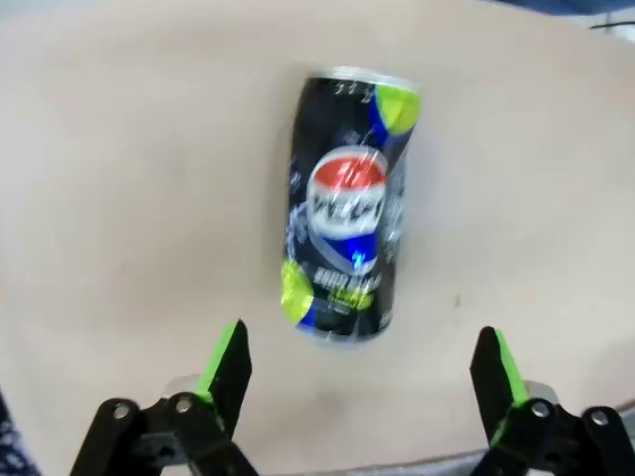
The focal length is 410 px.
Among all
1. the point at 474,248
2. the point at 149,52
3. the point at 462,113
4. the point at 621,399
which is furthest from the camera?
the point at 621,399

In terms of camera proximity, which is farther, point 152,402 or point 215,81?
point 152,402

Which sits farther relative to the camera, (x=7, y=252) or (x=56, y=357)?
(x=56, y=357)

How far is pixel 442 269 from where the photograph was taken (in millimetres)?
223

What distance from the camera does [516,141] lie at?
0.205 metres

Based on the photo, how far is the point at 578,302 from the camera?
240mm

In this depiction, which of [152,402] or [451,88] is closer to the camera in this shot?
[451,88]

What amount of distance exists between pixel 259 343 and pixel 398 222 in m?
0.109

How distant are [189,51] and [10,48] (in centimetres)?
11.2

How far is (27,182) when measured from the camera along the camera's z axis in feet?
0.623

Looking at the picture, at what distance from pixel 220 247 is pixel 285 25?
11.6 centimetres

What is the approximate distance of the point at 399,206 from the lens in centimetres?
17.4

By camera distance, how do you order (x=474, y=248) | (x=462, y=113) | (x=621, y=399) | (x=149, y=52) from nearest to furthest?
(x=149, y=52) → (x=462, y=113) → (x=474, y=248) → (x=621, y=399)

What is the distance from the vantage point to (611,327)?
0.824 feet

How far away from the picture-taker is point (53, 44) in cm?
17.0

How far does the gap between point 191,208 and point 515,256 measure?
18.4 centimetres

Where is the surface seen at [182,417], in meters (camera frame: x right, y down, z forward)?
(-0.034, 0.044, 0.091)

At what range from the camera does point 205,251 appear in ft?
0.688

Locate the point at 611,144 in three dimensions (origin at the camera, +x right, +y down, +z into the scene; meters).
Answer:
(0.185, -0.059, 0.209)

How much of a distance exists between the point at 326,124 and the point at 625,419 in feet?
1.216

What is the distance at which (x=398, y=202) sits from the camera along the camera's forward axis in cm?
17.3

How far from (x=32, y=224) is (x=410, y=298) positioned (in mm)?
222

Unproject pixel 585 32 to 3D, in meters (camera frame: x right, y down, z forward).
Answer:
(0.159, -0.123, 0.187)
